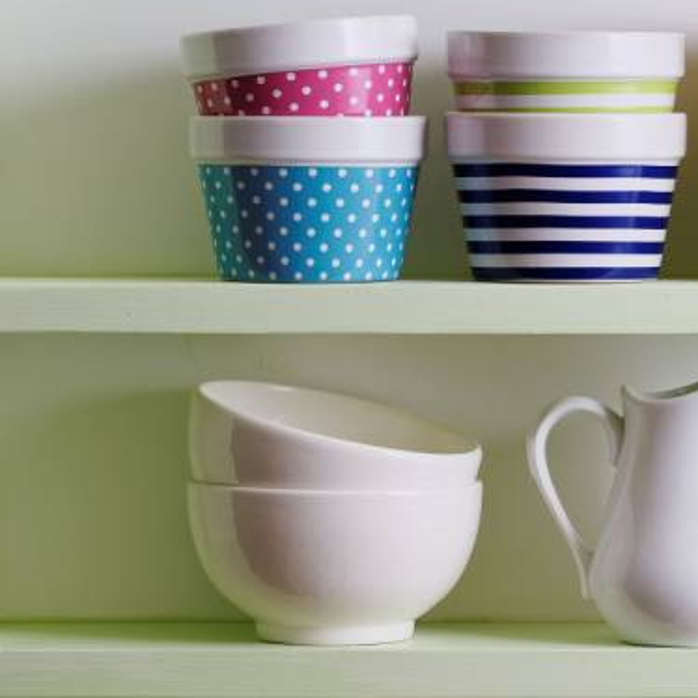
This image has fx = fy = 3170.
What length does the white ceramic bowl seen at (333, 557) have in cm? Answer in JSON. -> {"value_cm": 10}
